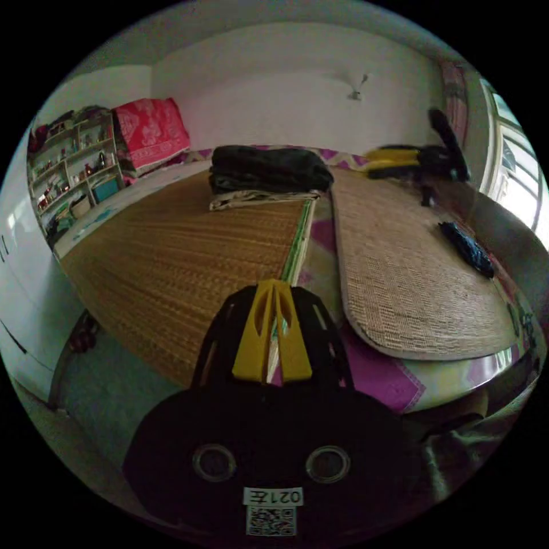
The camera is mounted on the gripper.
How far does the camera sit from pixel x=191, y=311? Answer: 22.6 cm
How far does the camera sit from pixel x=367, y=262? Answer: 33.7 cm
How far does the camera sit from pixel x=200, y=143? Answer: 148.5 cm
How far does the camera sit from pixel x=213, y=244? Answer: 34.5 cm
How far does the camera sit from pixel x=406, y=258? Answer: 36.4 cm
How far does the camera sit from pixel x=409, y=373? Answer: 17.6 cm
